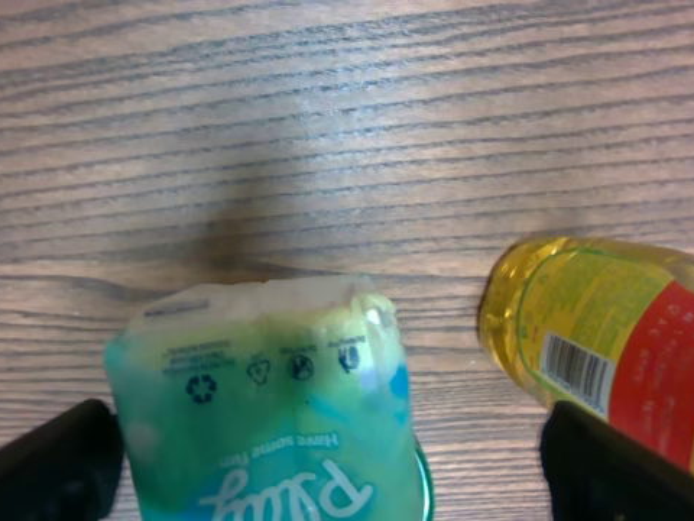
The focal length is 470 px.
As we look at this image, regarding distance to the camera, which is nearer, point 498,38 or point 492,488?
point 498,38

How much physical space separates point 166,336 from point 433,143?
0.137 meters

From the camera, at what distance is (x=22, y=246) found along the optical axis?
0.167 meters

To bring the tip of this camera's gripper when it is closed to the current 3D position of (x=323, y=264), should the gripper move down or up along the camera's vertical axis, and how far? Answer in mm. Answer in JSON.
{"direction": "up", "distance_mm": 32}

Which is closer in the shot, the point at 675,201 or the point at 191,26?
the point at 191,26

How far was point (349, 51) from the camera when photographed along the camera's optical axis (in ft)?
0.580

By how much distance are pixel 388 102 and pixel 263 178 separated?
5.6 centimetres

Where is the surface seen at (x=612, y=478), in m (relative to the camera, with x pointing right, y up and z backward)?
(0.041, -0.033, -0.074)

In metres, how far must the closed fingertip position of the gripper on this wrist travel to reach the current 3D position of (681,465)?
0.084

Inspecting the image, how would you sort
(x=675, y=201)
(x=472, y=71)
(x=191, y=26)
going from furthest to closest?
(x=675, y=201) > (x=472, y=71) > (x=191, y=26)

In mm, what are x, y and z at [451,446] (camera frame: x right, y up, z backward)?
(46, -83, -211)

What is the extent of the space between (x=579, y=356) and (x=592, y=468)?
70 millimetres

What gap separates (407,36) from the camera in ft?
0.590

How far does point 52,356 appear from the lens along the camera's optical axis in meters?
0.175

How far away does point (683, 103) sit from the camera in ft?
0.667

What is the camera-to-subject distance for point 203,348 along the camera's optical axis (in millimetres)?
83

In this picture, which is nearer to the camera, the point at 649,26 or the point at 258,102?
the point at 258,102

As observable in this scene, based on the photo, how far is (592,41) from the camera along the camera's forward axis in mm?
192

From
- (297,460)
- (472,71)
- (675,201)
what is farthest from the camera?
(675,201)

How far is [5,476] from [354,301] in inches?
2.40

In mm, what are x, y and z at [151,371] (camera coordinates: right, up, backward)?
(-35, -20, -82)

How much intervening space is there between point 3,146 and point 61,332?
7.1 centimetres

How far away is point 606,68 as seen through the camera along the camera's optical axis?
195 mm

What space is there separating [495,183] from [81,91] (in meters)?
0.162

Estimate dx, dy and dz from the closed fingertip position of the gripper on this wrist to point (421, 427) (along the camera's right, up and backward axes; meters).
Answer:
(0.039, -0.039, -0.112)

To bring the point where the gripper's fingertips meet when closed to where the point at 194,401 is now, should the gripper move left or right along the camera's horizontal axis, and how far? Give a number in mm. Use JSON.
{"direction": "left", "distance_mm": 20}

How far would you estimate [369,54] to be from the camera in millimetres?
178
